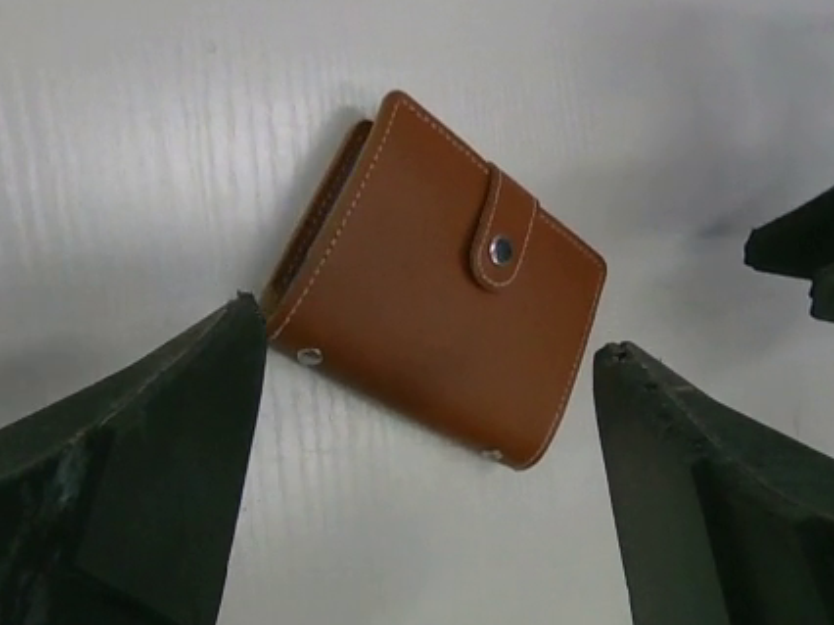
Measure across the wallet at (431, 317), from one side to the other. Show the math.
True span ≈ 7.8 cm
Edge pixels: (387, 405), (505, 175)
Span in the image = sqrt((505 - 387)^2 + (405 - 175)^2) = 259 px
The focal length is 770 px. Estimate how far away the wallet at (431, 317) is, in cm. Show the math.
Depth = focal length * true span / span in the image = 770 * 7.8 / 259 = 23.2 cm
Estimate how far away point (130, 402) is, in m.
0.101
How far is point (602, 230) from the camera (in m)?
0.296
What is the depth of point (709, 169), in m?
0.343
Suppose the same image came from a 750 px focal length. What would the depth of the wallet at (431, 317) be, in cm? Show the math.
Depth = focal length * true span / span in the image = 750 * 7.8 / 259 = 22.6 cm
